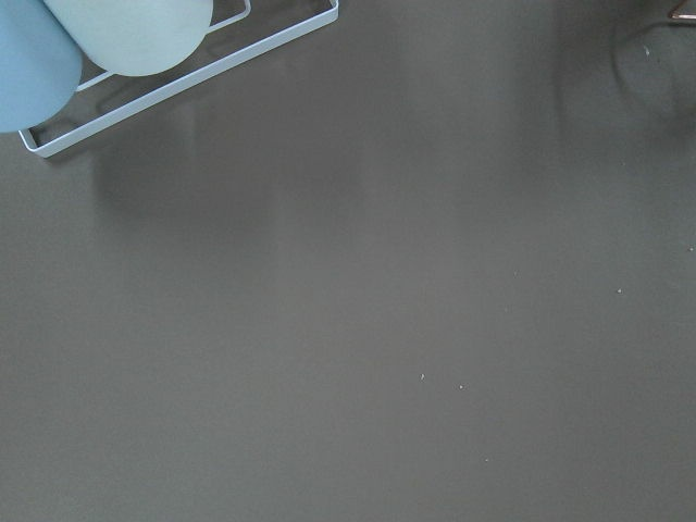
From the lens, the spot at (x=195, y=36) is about 25.9cm away.
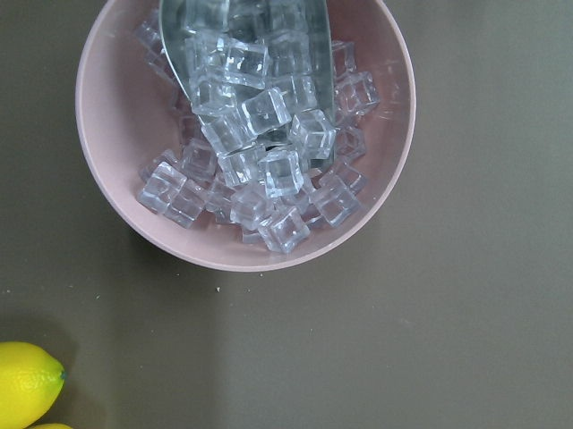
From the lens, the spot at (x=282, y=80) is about 25.1cm away.
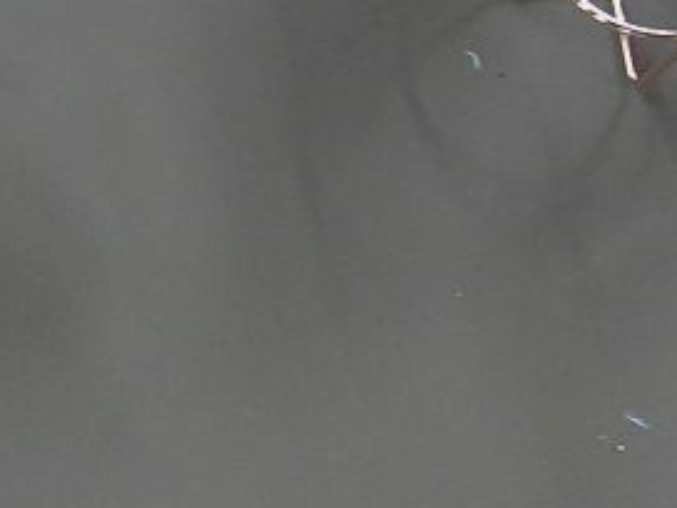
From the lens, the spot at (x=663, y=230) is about 41.4cm away.
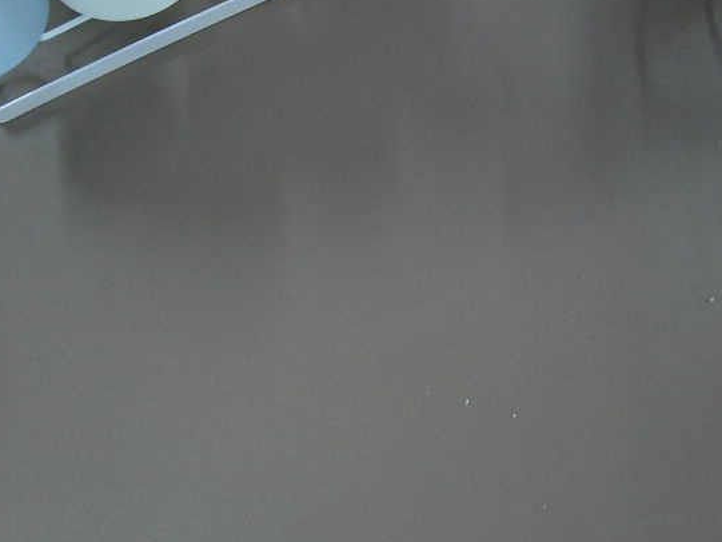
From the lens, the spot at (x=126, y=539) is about 32.8cm away.
